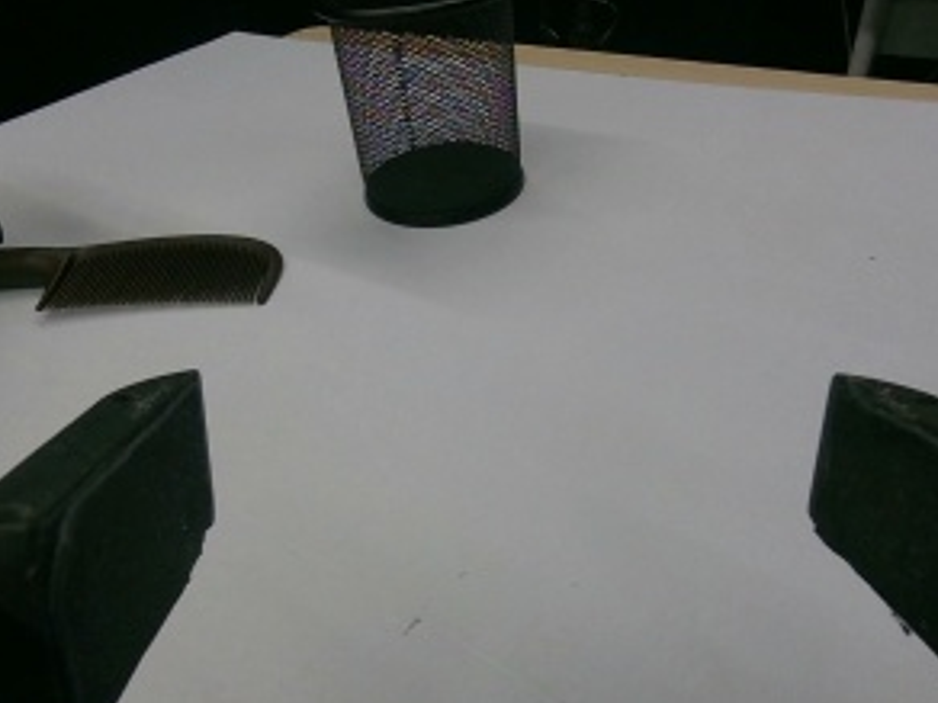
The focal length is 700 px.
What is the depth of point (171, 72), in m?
0.578
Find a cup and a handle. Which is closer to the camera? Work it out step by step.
Cup: at (422, 40), depth ≈ 27.9 cm
Handle: at (20, 268), depth ≈ 32.9 cm
Comparison: 27.9 < 32.9
Answer: cup
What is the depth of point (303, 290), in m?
0.307
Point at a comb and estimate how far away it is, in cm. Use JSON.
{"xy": [210, 268], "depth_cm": 32.4}
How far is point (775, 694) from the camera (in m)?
0.157
